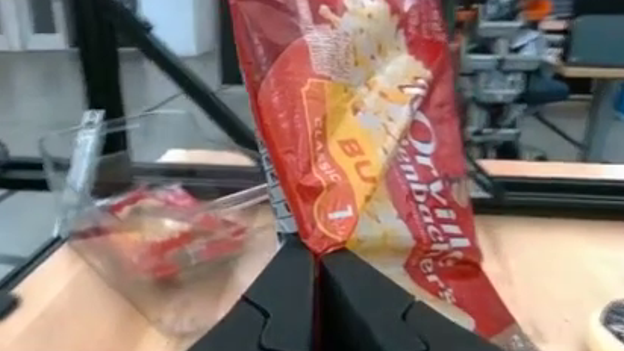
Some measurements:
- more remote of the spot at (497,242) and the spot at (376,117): spot at (497,242)
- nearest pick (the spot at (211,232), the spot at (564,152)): spot at (211,232)
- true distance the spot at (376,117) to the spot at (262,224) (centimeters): 28
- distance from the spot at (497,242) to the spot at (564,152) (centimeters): 300
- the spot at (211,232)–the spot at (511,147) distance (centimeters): 199
